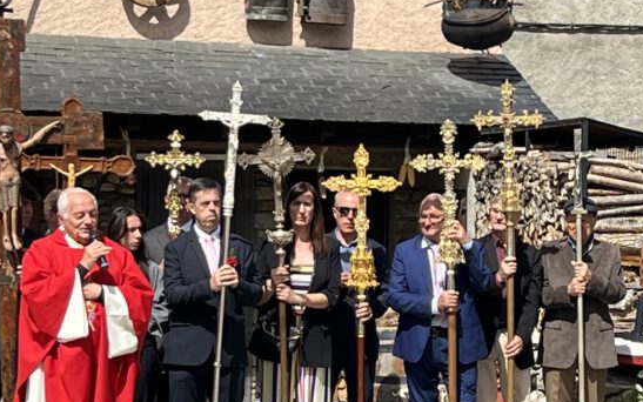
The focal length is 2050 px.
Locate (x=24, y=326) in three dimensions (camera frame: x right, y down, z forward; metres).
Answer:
(-1.48, 0.62, 10.25)

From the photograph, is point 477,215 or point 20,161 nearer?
point 20,161

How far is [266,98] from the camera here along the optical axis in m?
16.3

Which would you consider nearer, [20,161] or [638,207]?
[20,161]

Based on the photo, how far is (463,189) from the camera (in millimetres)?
17825

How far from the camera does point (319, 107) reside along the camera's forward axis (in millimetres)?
16260

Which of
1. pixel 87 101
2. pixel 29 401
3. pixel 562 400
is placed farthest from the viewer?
pixel 87 101

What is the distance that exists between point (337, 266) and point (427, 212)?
603 mm

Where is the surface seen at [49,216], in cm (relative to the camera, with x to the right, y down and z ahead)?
(-144, 8, 1092)

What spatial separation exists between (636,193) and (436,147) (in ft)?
5.94

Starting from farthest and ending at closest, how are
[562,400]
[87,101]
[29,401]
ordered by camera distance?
[87,101]
[562,400]
[29,401]

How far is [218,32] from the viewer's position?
17243 millimetres

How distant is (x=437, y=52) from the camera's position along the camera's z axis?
17.8 m

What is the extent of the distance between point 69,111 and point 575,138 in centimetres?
696

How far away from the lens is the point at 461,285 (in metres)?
11.8

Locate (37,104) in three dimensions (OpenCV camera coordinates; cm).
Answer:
(-215, -73, 1559)

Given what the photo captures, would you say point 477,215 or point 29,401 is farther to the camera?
point 477,215

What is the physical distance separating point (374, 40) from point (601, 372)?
6202mm

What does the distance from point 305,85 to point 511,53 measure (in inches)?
88.9

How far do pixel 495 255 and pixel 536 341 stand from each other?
3.50 metres

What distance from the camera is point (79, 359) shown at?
33.3ft

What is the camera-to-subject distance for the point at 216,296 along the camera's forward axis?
36.8 feet

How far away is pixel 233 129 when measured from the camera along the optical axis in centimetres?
1148
